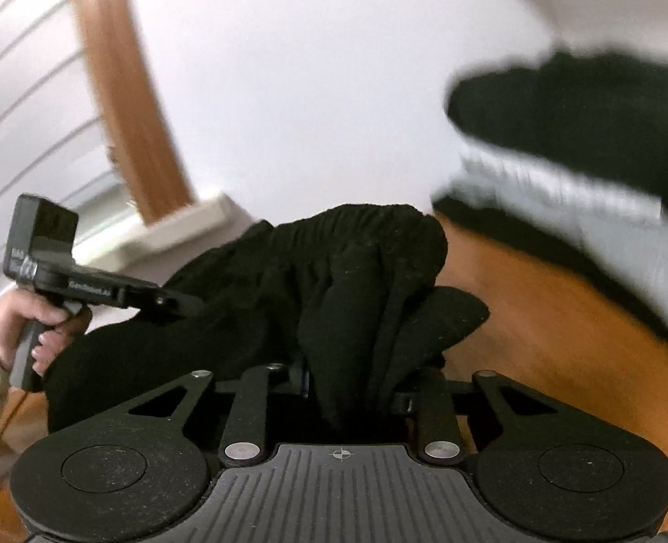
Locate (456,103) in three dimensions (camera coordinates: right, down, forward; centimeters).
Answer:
(14.7, -20.3, 35.7)

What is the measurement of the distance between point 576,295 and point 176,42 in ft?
1.582

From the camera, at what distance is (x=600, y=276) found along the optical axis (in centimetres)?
18.2

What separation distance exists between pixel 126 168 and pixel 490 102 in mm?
423

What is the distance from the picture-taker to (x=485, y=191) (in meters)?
0.329

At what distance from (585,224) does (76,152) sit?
21.60 inches

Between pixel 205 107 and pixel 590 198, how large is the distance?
1.338 ft

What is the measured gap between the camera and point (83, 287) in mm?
163

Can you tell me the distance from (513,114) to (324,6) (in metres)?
0.266

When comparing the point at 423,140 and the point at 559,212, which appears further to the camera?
the point at 423,140

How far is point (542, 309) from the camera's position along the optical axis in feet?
0.638

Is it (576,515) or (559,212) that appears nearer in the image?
(576,515)

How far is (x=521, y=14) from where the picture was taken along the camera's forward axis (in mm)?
361

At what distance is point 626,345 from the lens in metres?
0.137

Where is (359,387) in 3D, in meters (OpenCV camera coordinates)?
(0.007, 0.033, 0.093)

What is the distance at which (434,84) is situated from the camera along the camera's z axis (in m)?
0.393

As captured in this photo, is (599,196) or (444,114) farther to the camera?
(444,114)

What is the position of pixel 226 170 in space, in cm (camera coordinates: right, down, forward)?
(-13.2, -12.4, 39.2)

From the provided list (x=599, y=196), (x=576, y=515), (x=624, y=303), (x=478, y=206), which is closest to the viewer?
(x=576, y=515)

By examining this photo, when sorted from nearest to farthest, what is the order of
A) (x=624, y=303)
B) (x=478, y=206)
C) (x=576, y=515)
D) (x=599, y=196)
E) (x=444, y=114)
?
(x=576, y=515) < (x=624, y=303) < (x=599, y=196) < (x=478, y=206) < (x=444, y=114)

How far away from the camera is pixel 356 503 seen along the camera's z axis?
0.045 meters

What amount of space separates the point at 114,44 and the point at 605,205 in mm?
542

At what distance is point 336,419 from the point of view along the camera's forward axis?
0.294 ft
